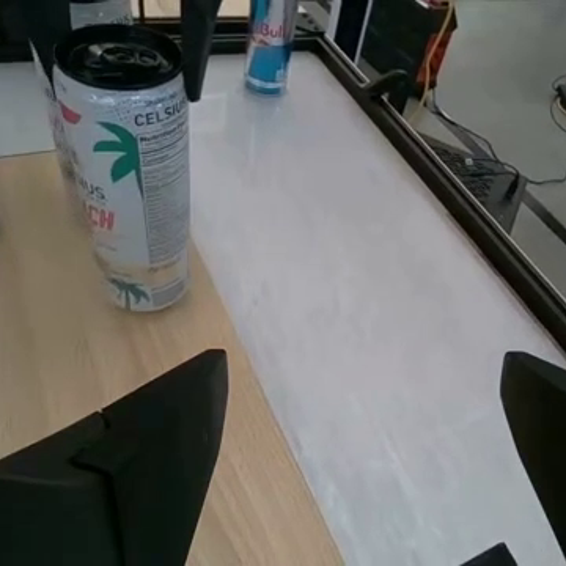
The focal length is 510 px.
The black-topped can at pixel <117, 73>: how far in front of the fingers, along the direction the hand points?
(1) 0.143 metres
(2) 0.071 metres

1

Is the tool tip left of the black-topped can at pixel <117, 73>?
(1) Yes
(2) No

2

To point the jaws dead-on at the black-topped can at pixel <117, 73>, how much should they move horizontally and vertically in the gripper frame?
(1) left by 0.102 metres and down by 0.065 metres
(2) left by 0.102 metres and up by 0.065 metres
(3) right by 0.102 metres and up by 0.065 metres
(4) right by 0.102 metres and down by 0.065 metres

2

